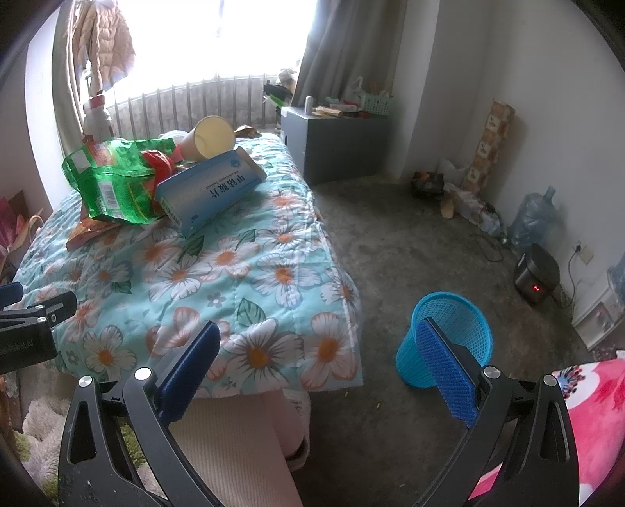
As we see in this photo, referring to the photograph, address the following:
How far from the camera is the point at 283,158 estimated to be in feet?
1.450

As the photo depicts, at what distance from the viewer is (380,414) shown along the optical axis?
0.556 m

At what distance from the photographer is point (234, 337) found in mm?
182

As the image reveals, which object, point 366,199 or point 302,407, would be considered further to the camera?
point 366,199

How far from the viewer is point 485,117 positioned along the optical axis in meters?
1.215

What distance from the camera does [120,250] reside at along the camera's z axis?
8.79 inches

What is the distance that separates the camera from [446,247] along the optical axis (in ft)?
3.597

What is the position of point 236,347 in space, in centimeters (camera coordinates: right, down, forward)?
(-6.8, 7.5, 17.8)

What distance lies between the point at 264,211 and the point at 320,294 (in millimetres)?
141

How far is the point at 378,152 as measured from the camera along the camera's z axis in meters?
1.445

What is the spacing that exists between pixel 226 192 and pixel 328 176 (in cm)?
117.9

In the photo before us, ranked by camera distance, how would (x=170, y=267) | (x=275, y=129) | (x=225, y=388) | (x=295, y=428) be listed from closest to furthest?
1. (x=225, y=388)
2. (x=170, y=267)
3. (x=295, y=428)
4. (x=275, y=129)

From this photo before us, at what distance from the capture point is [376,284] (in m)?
0.889

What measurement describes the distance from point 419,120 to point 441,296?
1168 mm

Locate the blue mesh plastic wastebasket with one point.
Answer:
[463,319]

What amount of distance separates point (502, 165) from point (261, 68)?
2.263 m

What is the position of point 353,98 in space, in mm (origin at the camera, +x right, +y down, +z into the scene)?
(213, -988, 1261)

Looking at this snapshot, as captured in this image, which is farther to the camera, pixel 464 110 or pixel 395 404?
pixel 464 110
